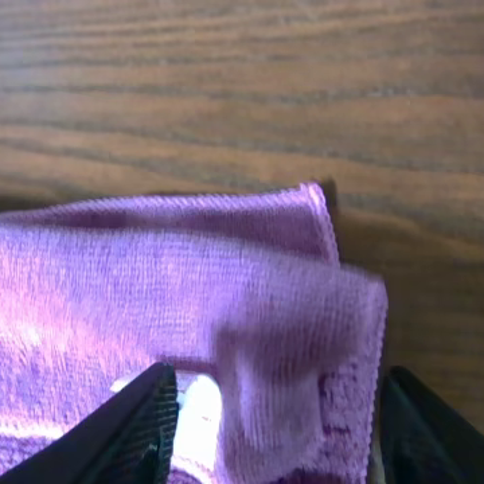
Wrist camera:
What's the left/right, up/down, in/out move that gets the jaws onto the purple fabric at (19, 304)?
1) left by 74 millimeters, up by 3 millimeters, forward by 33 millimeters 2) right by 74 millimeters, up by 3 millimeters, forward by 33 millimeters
1
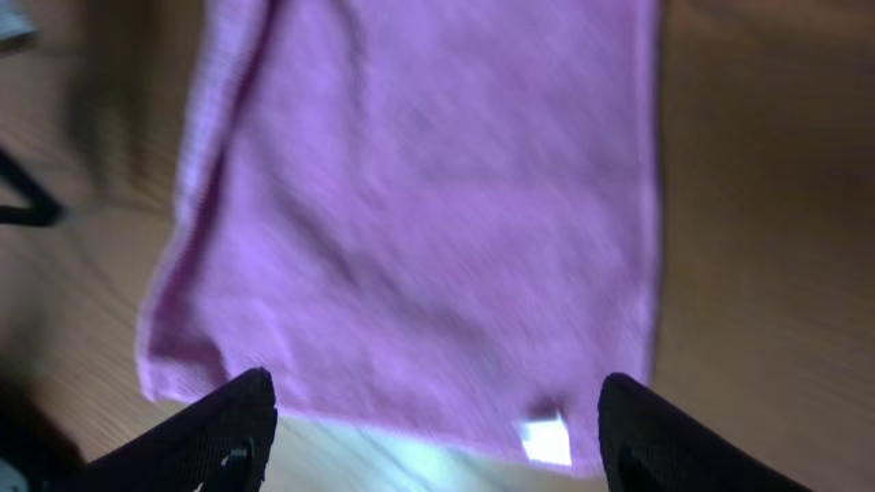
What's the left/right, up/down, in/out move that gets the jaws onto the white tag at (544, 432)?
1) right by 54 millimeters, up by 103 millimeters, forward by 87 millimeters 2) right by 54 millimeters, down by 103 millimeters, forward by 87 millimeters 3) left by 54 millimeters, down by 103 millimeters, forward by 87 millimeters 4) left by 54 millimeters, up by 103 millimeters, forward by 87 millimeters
2
